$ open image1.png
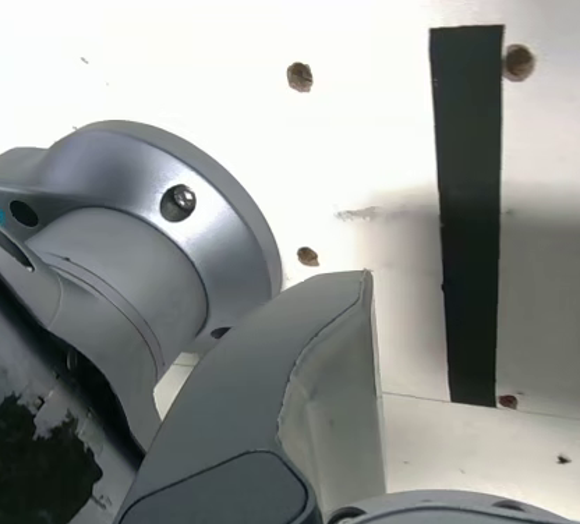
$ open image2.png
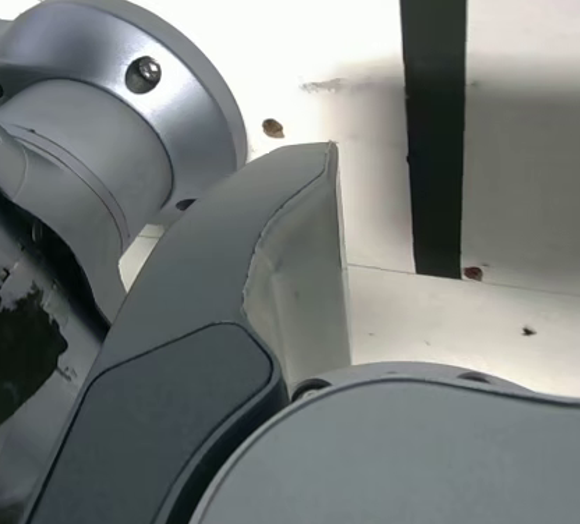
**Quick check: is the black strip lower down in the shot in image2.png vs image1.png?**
no

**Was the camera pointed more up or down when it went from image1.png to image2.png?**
down

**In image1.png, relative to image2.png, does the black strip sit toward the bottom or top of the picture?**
bottom

